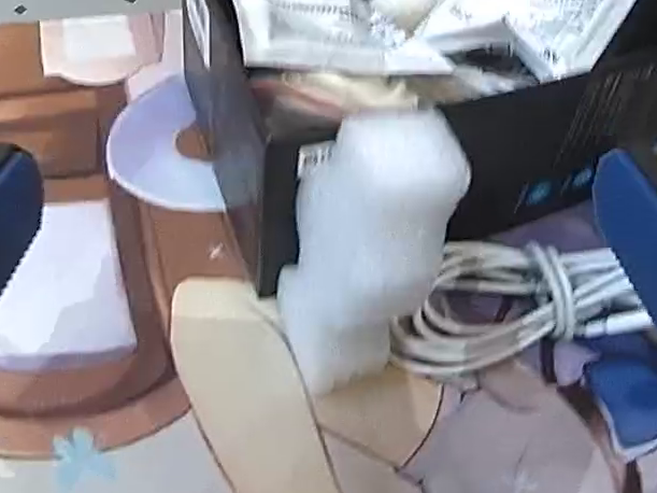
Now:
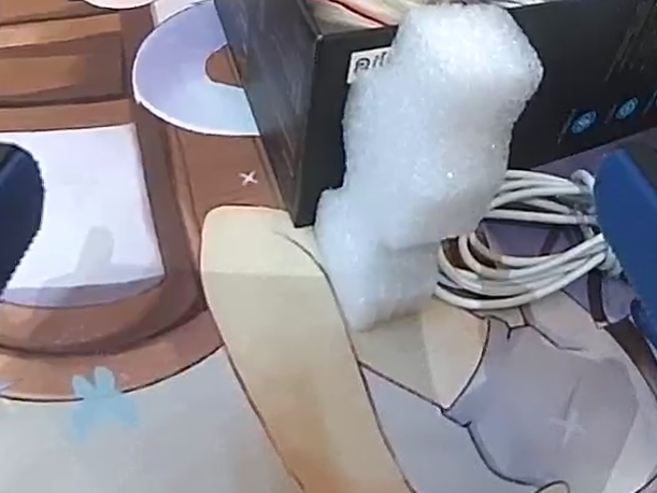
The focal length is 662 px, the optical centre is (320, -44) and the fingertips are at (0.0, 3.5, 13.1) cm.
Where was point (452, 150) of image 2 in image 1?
[390, 242]
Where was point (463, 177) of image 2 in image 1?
[402, 266]
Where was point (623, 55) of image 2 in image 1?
[575, 131]
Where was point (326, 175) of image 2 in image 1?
[283, 254]
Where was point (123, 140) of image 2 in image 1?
[98, 216]
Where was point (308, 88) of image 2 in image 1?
[261, 181]
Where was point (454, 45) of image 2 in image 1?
[387, 153]
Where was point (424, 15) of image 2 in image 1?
[360, 122]
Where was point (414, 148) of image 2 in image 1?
[357, 238]
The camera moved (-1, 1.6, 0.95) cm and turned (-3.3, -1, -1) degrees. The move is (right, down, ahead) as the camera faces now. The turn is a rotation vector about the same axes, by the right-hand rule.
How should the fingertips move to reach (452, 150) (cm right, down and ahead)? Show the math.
In image 1: (390, 242)
Lens distortion: noticeable, but triangulation still works here
Corrected for the turn = (390, 242) rotated by (3.3, 1, 1) degrees = (395, 200)
Parallax in x = 395 - 452 = -57 px
Pixels from centre = 395 - 320 = 75 px
Depth = (focal length × move right - pixels from centre × move ahead) / parallax = (662 × (-1) - 75 × 0.95) / (-57) = (-662 - 71.25) / (-57) = -733.25 / (-57) = 12.9 cm
Right of the camera ≈ 2.7 cm
Down from the camera ≈ 3.9 cm
From the fingertips = (right, down, depth) - fingertips = (2.7, 3.9, 12.9) - (0.0, 3.5, 13.1) = (2.7, 0.4, -0.2) cm
If I closed now, would that point be between the fingertips? maybe
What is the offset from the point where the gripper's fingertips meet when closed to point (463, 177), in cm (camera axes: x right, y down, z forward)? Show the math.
In image 1: (402, 266)
Lens distortion: noticeable, but triangulation still works here
Corrected for the turn = (402, 266) rotated by (3.3, 1, 1) degrees = (407, 223)
Parallax in x = 407 - 463 = -56 px
Pixels from centre = 407 - 320 = 87 px
Depth = (focal length × move right - pixels from centre × move ahead) / parallax = (662 × (-1) - 87 × 0.95) / (-56) = (-662 - 82.65) / (-56) = -744.65 / (-56) = 13.3 cm
Right of the camera ≈ 3.0 cm
Down from the camera ≈ 4.7 cm
From the fingertips = (right, down, depth) - fingertips = (3.0, 4.7, 13.3) - (0.0, 3.5, 13.1) = (3.0, 1.2, 0.2) cm
If I closed now, would that point be between the fingertips? maybe
